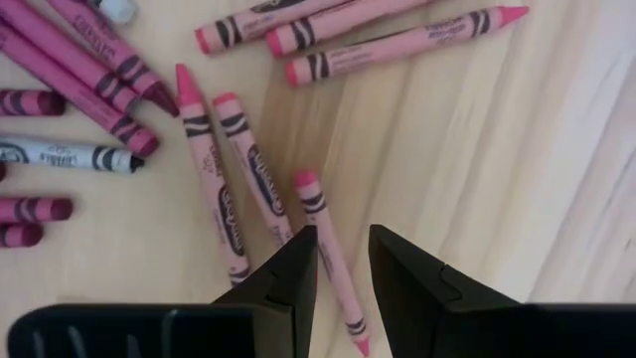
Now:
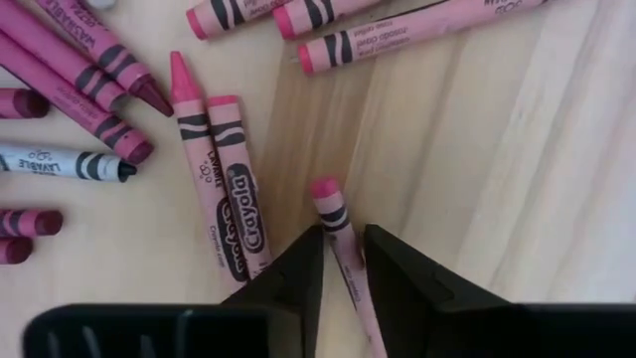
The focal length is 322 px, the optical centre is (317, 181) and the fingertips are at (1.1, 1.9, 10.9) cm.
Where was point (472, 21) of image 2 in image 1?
[420, 49]
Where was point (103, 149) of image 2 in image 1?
[117, 144]
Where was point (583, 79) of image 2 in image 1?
[503, 96]
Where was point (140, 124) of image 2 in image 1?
[149, 124]
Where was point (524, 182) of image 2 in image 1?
[462, 174]
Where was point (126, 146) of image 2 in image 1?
[138, 142]
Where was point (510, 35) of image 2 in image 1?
[448, 60]
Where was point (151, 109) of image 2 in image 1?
[159, 111]
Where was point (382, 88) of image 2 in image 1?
[351, 98]
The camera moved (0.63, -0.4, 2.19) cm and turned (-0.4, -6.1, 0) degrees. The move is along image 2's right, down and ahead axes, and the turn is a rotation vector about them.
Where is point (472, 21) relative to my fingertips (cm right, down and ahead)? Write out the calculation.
Same point in image 1: (420, 49)
Lens distortion: small
With the camera's turn undone = (420, 49) rotated by (0.4, 6.1, 0) degrees = (460, 41)
Parallax in y = 41 - 21 = 20 px
Pixels from centre = 41 - 181 = -140 px
Depth = (focal length * move down - pixels from centre * move ahead) / parallax = (322 * (-0.4) - (-140) * 2.19) / 20 = (-128.8 - (-306.6)) / 20 = 177.8 / 20 = 8.9 cm
Right of the camera = (x - centre x) * depth / focal length = (472 - 317) * 8.9 / 322 = 4.3 cm
Down from the camera = (y - centre y) * depth / focal length = (21 - 181) * 8.9 / 322 = -4.4 cm
Offset = (right, down, depth) - fingertips = (4.3, -4.4, 8.9) - (1.1, 1.9, 10.9) = (3.2, -6.3, -2.0) cm
Would the fingertips close on that exact spot? no
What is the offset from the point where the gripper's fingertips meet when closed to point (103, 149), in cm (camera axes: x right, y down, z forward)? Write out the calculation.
Same point in image 1: (117, 144)
Lens distortion: small
With the camera's turn undone = (117, 144) rotated by (0.4, 6.1, 0) degrees = (162, 144)
Parallax in x = 162 - 103 = 59 px
Pixels from centre = 162 - 317 = -155 px
Depth = (focal length * move right - pixels from centre * move ahead) / parallax = (322 * 0.63 - (-155) * 2.19) / 59 = (202.86 - (-339.45)) / 59 = 542.31 / 59 = 9.2 cm
Right of the camera = (x - centre x) * depth / focal length = (103 - 317) * 9.2 / 322 = -6.1 cm
Down from the camera = (y - centre y) * depth / focal length = (149 - 181) * 9.2 / 322 = -0.9 cm
Offset = (right, down, depth) - fingertips = (-6.1, -0.9, 9.2) - (1.1, 1.9, 10.9) = (-7.2, -2.8, -1.7) cm
Would the fingertips close on that exact spot? no
